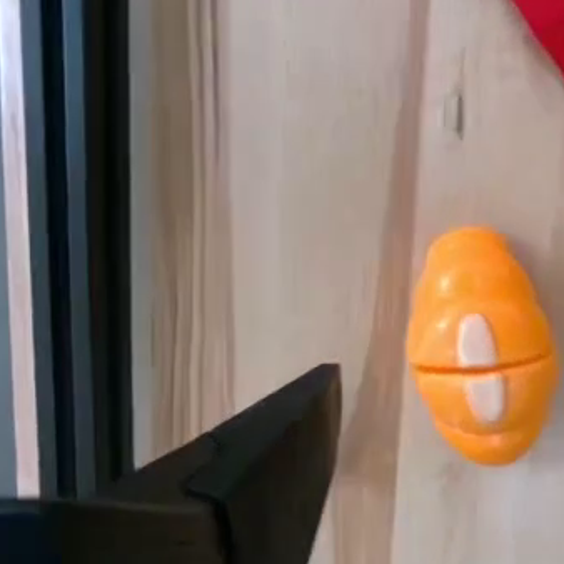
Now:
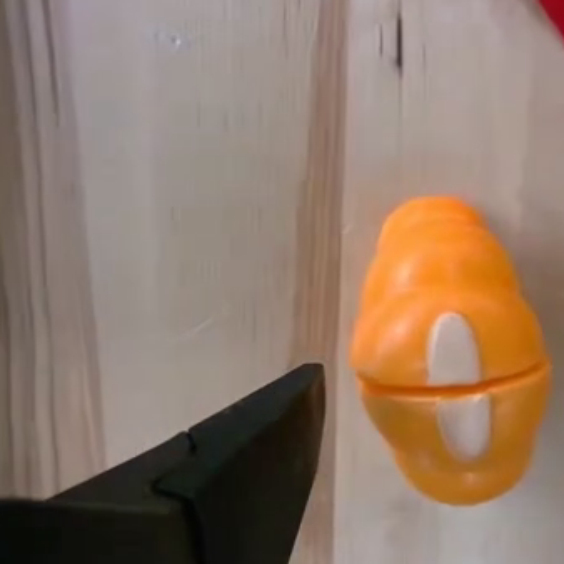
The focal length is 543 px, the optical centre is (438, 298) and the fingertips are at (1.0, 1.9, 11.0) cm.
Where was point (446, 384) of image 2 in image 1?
[471, 366]
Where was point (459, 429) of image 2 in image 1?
[481, 401]
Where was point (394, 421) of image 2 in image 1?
[434, 393]
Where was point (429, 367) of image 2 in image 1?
[459, 354]
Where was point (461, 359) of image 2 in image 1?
[481, 348]
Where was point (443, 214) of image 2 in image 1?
[476, 240]
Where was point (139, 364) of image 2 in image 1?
[261, 345]
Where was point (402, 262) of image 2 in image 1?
[443, 276]
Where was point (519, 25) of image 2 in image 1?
[557, 102]
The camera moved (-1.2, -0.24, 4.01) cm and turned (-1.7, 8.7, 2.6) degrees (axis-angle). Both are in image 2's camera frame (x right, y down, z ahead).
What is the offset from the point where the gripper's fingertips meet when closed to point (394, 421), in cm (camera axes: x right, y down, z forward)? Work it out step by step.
In image 1: (434, 393)
Lens distortion: small
Corrected for the turn = (434, 393) rotated by (1.7, -8.7, -2.6) degrees = (355, 379)
Disparity in y = 379 - 421 = -42 px
Pixels from centre = 379 - 298 = 81 px
Depth = (focal length * move down - pixels from centre * move ahead) / disparity = (543 * (-0.24) - 81 * 4.01) / (-42) = (-130.32 - 324.81) / (-42) = -455.13 / (-42) = 10.8 cm
Right of the camera = (x - centre x) * depth / focal length = (394 - 438) * 10.8 / 543 = -0.9 cm
Down from the camera = (y - centre y) * depth / focal length = (421 - 298) * 10.8 / 543 = 2.4 cm
From the fingertips = (right, down, depth) - fingertips = (-0.9, 2.4, 10.8) - (1.0, 1.9, 11.0) = (-1.9, 0.5, -0.2) cm
Is that point where the fingertips would close? yes
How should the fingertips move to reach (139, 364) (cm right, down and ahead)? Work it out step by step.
In image 1: (261, 345)
Lens distortion: small, but the point shifts too little to triangulate reliably
Estimated depth: about 13.4 cm
Right of the camera = (x - centre x) * depth / focal length = (139 - 438) * 13.4 / 543 = -7.4 cm
Down from the camera = (y - centre y) * depth / focal length = (364 - 298) * 13.4 / 543 = 1.6 cm
From the fingertips = (right, down, depth) - fingertips = (-7.4, 1.6, 13.4) - (1.0, 1.9, 11.0) = (-8.4, -0.3, 2.4) cm
Is that point where the fingertips would close? no
